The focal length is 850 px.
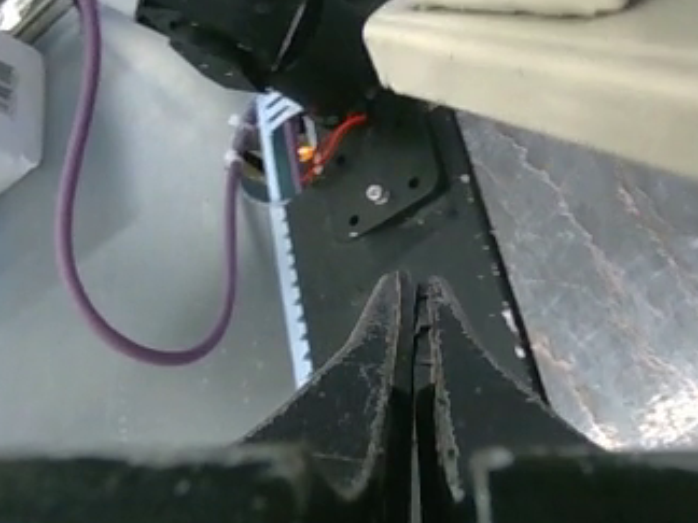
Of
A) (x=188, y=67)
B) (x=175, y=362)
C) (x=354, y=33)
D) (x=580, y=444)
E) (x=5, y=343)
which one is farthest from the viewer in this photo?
(x=5, y=343)

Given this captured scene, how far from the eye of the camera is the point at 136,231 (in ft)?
1.94

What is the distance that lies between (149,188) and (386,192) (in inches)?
8.95

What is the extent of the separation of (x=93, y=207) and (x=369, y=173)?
276 millimetres

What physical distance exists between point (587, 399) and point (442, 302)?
0.23 metres

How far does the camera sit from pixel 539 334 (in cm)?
36.3

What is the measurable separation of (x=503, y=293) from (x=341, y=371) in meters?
0.28

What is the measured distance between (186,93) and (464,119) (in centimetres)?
25.2

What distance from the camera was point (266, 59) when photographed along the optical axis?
38.5 centimetres

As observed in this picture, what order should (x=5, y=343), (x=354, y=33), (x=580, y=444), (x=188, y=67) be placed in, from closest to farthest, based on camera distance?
(x=580, y=444) < (x=354, y=33) < (x=188, y=67) < (x=5, y=343)

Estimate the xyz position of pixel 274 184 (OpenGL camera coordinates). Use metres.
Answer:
(-0.043, 0.047, -0.509)

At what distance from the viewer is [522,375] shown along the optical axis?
362mm

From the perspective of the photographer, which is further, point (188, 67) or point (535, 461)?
point (188, 67)

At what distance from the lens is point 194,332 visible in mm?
516

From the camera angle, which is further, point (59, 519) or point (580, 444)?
point (580, 444)

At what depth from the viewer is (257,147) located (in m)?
0.53

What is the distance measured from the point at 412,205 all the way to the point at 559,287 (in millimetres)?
93

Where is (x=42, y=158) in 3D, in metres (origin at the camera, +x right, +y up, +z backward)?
(-0.250, 0.086, -0.711)

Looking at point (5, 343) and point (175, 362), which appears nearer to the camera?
point (175, 362)

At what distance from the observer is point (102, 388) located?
560mm

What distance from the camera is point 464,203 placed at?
408mm

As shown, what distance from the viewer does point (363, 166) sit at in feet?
1.48

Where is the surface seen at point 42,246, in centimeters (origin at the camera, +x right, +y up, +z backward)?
(-23.4, 1.3, -67.1)
